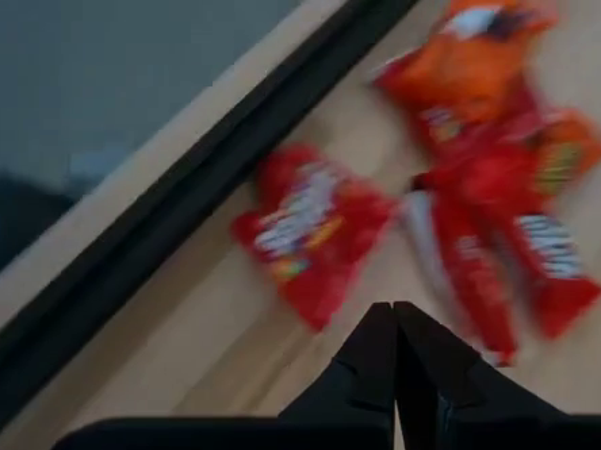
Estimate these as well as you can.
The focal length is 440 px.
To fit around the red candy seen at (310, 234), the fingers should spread 4.5 cm.
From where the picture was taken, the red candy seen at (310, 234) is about 16.5 cm away.
